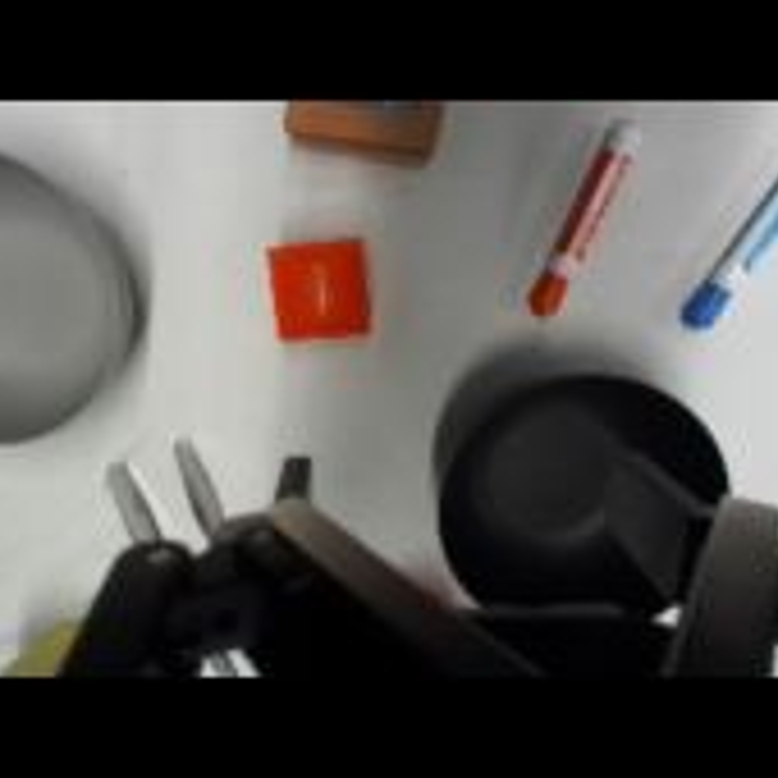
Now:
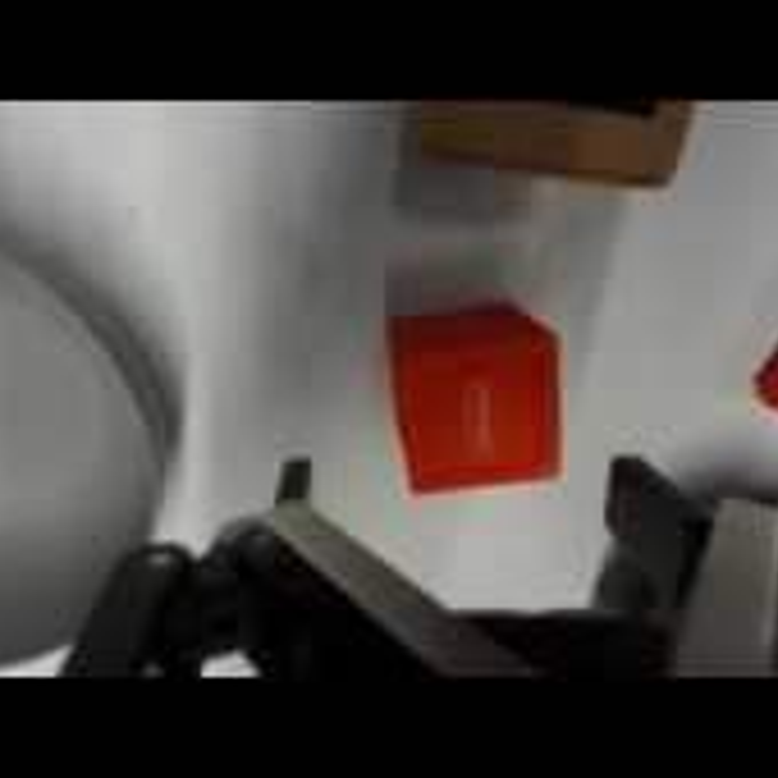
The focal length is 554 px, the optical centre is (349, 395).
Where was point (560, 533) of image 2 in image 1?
[404, 406]
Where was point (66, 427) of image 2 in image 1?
[74, 311]
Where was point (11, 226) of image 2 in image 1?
[53, 178]
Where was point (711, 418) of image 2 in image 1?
[501, 325]
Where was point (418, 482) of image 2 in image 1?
[283, 333]
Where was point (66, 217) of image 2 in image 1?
[86, 173]
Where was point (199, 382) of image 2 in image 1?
[161, 284]
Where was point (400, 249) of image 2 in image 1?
[290, 201]
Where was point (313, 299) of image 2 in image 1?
[235, 231]
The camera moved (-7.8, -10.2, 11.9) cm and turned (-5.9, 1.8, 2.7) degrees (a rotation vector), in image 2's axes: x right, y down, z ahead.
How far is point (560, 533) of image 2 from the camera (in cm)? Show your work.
Same point in image 1: (404, 406)
Lens distortion: small
With the camera's turn undone = (404, 406) rotated by (5.9, -1.8, -2.7) degrees = (386, 347)
Parallax in y = 347 − 533 = -186 px
Pixels from centre = 347 − 395 = -48 px
Depth = (focal length × move down − pixels from centre × move ahead) ÷ parallax = (554 × (-10.2) − (-48) × 11.9) ÷ (-186) = (-5650.8 − (-571.2)) ÷ (-186) = -5079.6 ÷ (-186) = 27.3 cm
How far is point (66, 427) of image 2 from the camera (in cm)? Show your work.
Same point in image 1: (74, 311)
Lens distortion: small
With the camera's turn undone = (74, 311) rotated by (5.9, -1.8, -2.7) degrees = (41, 264)
Parallax in y = 264 − 427 = -163 px
Pixels from centre = 264 − 395 = -131 px
Depth = (focal length × move down − pixels from centre × move ahead) ÷ parallax = (554 × (-10.2) − (-131) × 11.9) ÷ (-163) = (-5650.8 − (-1558.9)) ÷ (-163) = -4091.9 ÷ (-163) = 25.1 cm
